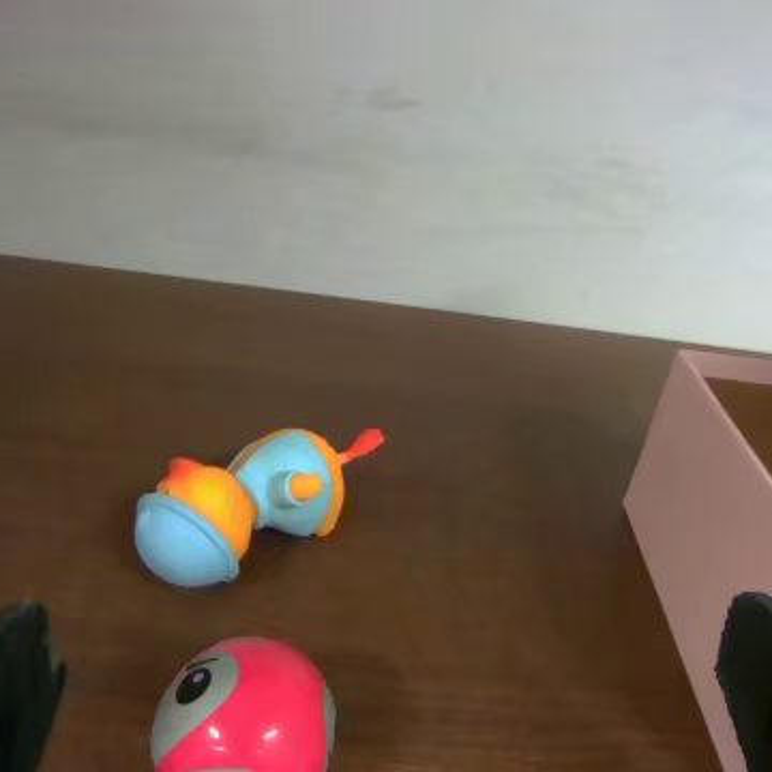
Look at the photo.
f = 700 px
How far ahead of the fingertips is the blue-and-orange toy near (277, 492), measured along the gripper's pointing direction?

20.3 cm

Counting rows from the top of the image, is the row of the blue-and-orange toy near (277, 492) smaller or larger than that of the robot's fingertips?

smaller

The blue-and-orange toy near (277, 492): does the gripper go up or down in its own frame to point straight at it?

down

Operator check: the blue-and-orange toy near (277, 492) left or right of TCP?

left

